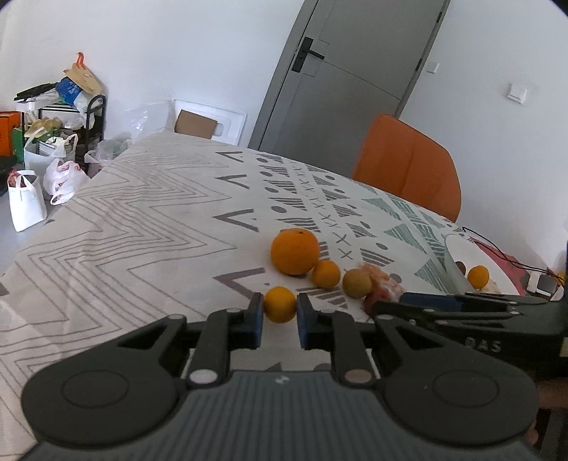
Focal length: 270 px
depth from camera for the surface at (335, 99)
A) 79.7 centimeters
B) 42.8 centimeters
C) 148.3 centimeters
C) 148.3 centimeters
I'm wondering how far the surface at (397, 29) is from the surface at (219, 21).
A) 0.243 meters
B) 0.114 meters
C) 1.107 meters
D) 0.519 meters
C) 1.107 meters
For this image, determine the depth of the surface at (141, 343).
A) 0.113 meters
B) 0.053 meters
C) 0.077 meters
C) 0.077 meters
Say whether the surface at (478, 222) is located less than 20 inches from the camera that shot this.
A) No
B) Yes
A) No
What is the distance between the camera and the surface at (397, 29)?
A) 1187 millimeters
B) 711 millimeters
A) 1187 millimeters
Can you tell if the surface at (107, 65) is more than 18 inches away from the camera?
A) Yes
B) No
A) Yes
